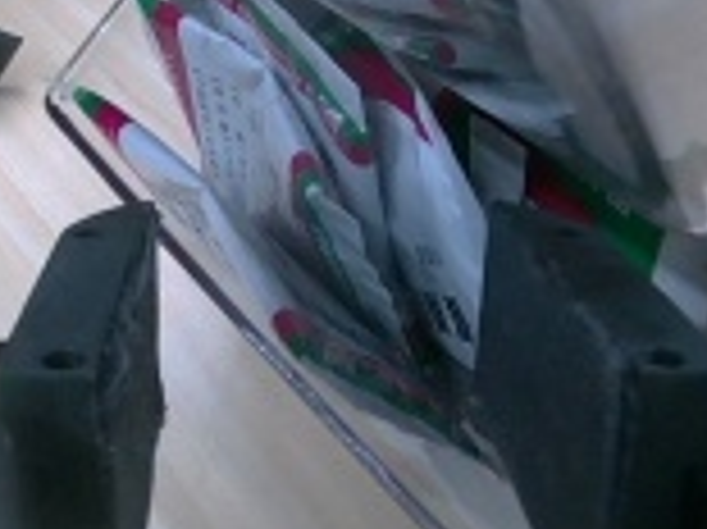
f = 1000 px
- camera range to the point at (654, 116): 2.8 inches
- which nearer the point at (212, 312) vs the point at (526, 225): The point at (526, 225)
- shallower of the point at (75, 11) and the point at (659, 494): The point at (659, 494)
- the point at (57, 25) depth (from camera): 12.9 inches
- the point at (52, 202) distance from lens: 10.7 inches
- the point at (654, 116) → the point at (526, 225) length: 1.1 inches
